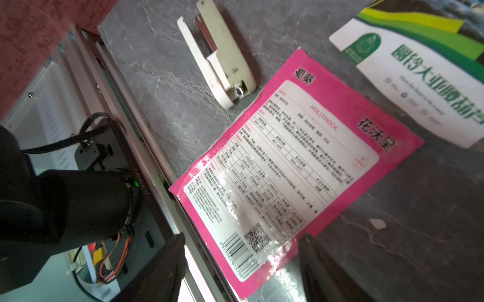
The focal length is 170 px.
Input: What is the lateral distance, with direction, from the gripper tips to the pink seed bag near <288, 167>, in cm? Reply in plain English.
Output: To line the gripper up with the pink seed bag near <288, 167>, it needs to move 4.0 centimeters to the right.
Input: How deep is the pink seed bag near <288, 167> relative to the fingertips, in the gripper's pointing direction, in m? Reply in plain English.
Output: The approach-axis offset between the TCP and the pink seed bag near <288, 167> is 0.056 meters.
